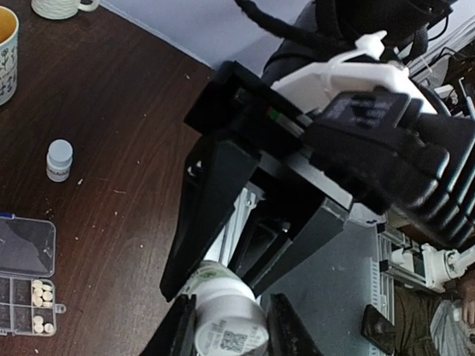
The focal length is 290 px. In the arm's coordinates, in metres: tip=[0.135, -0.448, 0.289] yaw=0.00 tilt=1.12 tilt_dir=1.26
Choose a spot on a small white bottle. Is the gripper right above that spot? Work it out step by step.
Small white bottle: at (231, 326)
Where the gripper would land: (231, 308)
Error right in the picture ~ -0.007 m
Error up in the picture ~ -0.007 m
Picture right, in the arm's axes = (cos(yaw), sin(yaw)) = (cos(0.00), sin(0.00)) = (1.000, 0.000)
Picture up, in the arm's axes = (-sin(yaw), cos(yaw)) = (0.000, 1.000)
Move = error right * picture right + error up * picture up = -0.007 * (1.000, 0.000) + (-0.007) * (0.000, 1.000) = (-0.007, -0.007) m
Goal = tip + move = (0.135, -0.448) + (-0.007, -0.007) = (0.128, -0.455) m
Length of the move = sqrt((-0.007)**2 + (-0.007)**2) = 0.010 m
Lined up (within 0.02 m)? 0.010 < 0.02, so yes
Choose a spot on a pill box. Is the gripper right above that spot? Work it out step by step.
Pill box: at (2, 251)
Where the gripper would land: (231, 308)
Error right in the picture ~ -0.140 m
Error up in the picture ~ 0.045 m
Picture right, in the arm's axes = (cos(yaw), sin(yaw)) = (cos(0.00), sin(0.00)) = (1.000, 0.000)
Picture up, in the arm's axes = (-sin(yaw), cos(yaw)) = (0.000, 1.000)
Move = error right * picture right + error up * picture up = -0.140 * (1.000, 0.000) + 0.045 * (0.000, 1.000) = (-0.140, 0.045) m
Goal = tip + move = (0.135, -0.448) + (-0.140, 0.045) = (-0.005, -0.403) m
Length of the move = sqrt((-0.140)**2 + 0.045**2) = 0.147 m
Lined up (within 0.02 m)? 0.147 >= 0.02, so no
